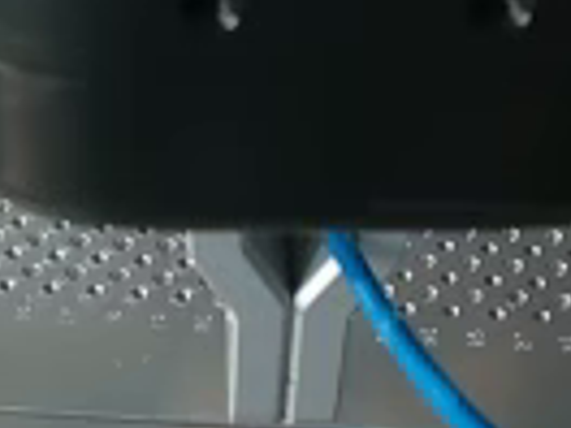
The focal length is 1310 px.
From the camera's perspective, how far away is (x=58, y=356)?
55.4 centimetres

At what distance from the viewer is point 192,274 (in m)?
0.595

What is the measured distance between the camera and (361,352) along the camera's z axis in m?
0.570

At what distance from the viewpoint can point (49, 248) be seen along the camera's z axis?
1.966 feet

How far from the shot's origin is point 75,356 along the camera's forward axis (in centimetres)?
55.5

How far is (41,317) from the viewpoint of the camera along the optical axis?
0.569 m

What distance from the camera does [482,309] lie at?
0.593m

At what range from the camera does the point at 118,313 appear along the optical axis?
1.884 feet

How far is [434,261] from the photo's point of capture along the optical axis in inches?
24.09
